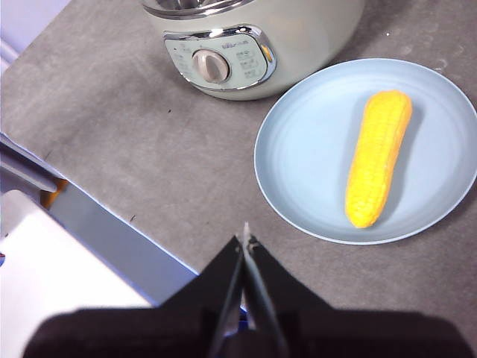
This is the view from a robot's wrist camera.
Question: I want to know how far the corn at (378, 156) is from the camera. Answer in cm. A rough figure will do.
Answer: Approximately 29 centimetres.

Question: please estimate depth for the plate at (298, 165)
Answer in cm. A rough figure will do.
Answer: The camera is 35 centimetres from the plate at (298, 165).

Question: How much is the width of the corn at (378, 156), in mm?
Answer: Something like 35 millimetres.

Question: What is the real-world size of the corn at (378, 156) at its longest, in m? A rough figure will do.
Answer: It's 0.13 metres long.

